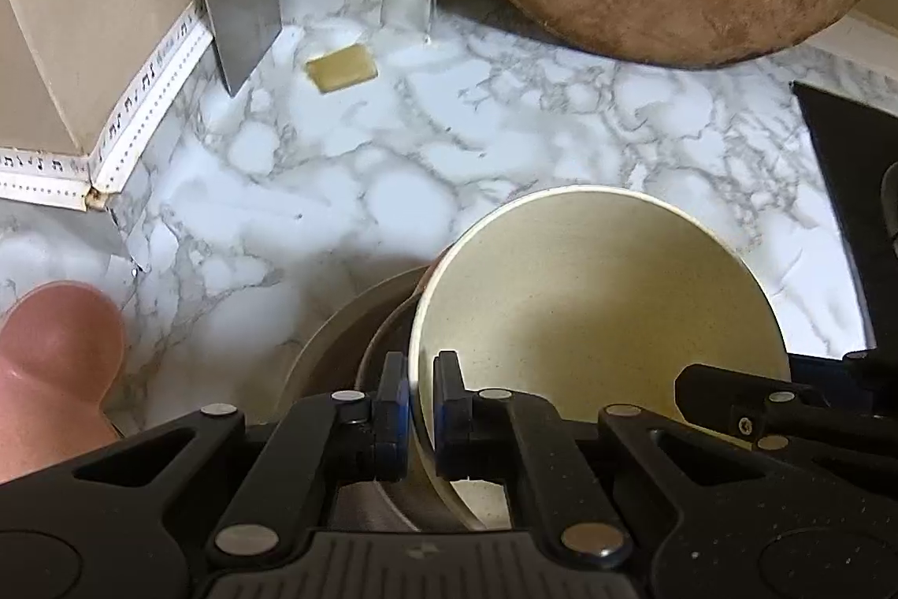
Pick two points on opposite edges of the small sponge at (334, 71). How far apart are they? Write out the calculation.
Real size ≈ 5.2 cm
Edges: (310, 81), (374, 57)
Size in the image = sqrt((374 - 310)^2 + (81 - 57)^2) = 68 px
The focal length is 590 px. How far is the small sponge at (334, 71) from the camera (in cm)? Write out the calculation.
Depth = focal length * real size / size in the image = 590 * 5.2 / 68 = 45.1 cm
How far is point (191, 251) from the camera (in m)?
0.35
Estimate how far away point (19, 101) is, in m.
0.25
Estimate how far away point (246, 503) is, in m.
0.07
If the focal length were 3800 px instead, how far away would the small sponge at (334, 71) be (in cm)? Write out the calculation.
Depth = focal length * real size / size in the image = 3800 * 5.2 / 68 = 290.6 cm
